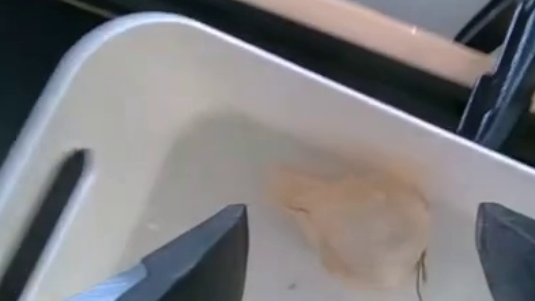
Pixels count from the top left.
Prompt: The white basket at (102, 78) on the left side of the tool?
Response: yes

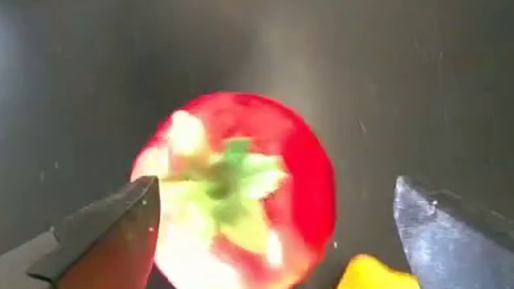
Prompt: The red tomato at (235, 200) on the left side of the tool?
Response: yes

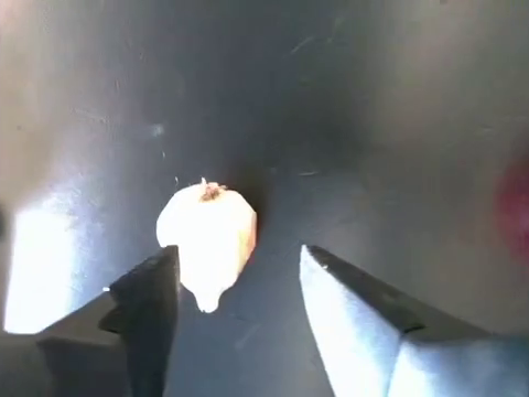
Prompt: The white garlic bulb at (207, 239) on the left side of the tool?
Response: yes

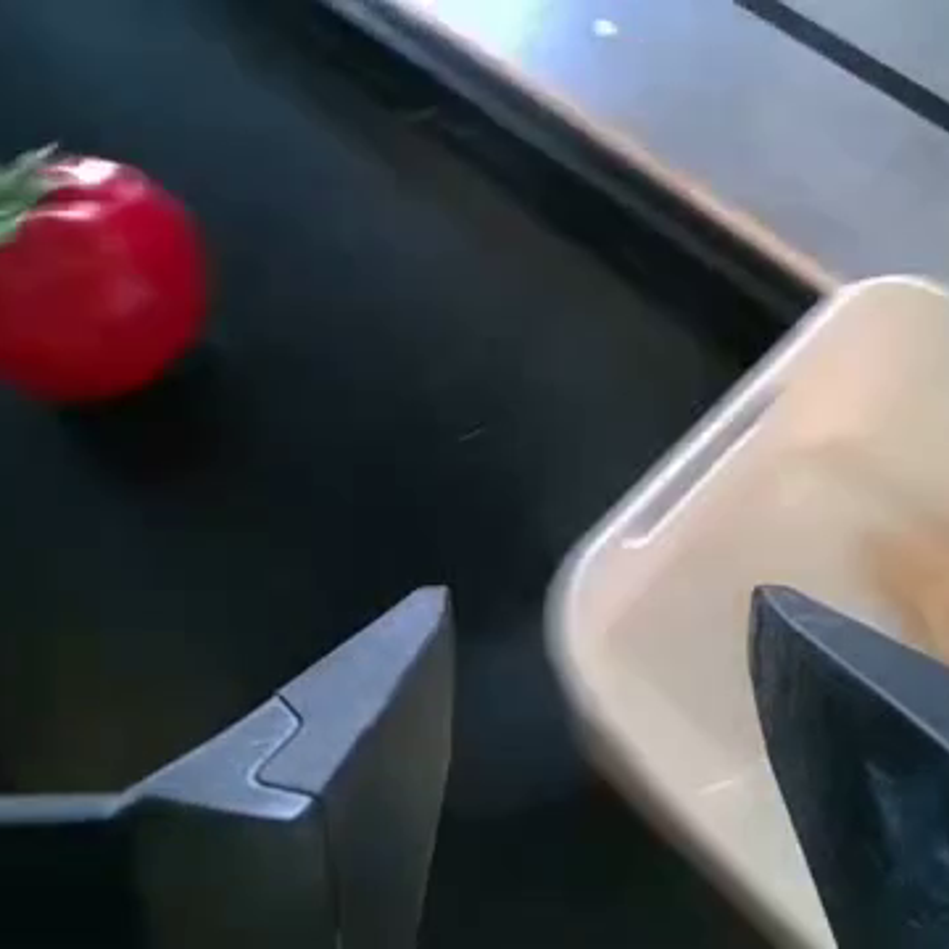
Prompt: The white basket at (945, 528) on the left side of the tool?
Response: no

